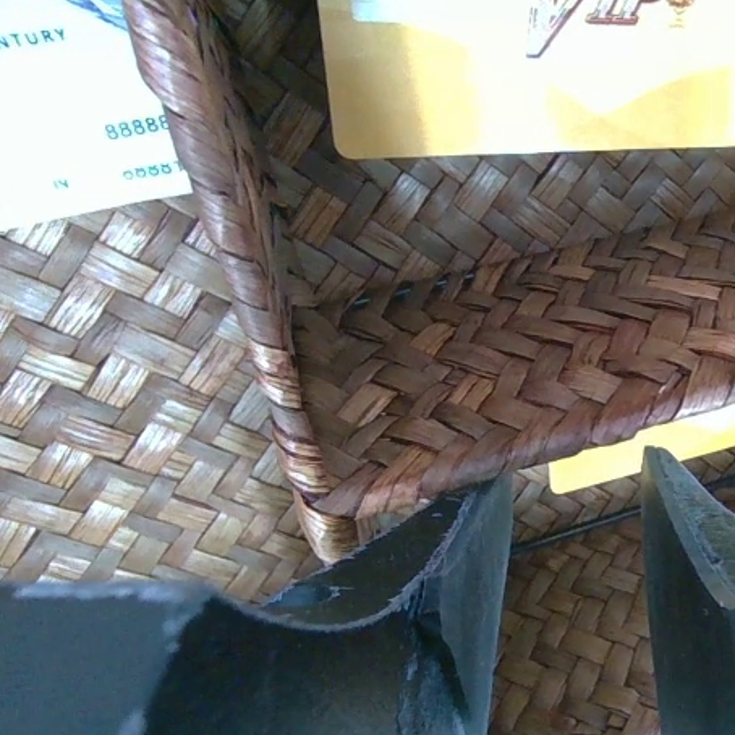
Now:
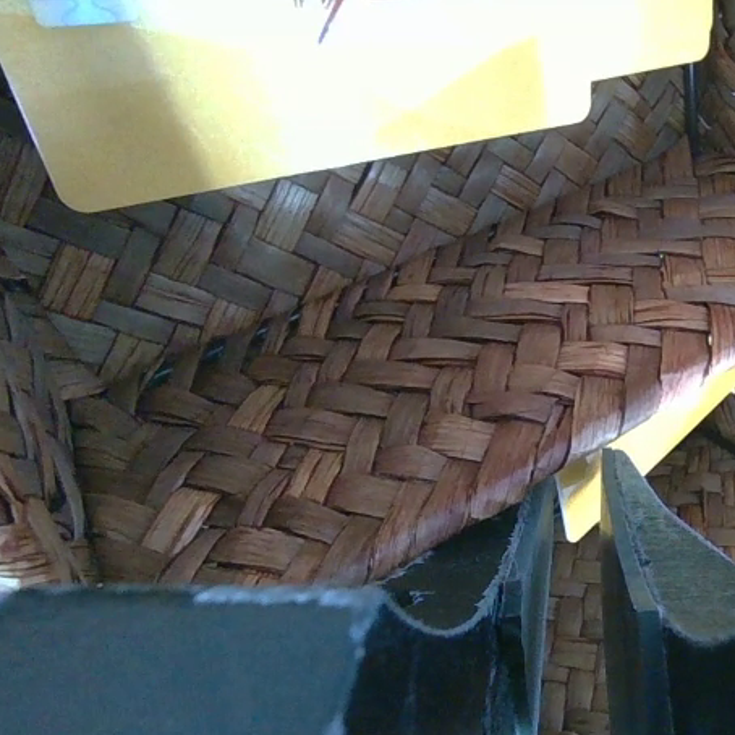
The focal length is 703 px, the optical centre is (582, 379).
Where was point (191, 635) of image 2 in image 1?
on the gripper
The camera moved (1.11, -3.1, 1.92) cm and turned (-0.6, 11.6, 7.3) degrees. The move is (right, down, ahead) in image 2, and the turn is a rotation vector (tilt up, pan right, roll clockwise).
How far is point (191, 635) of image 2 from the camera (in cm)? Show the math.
In image 1: it moves with the camera, so can't triangulate
Depth: about 3.2 cm
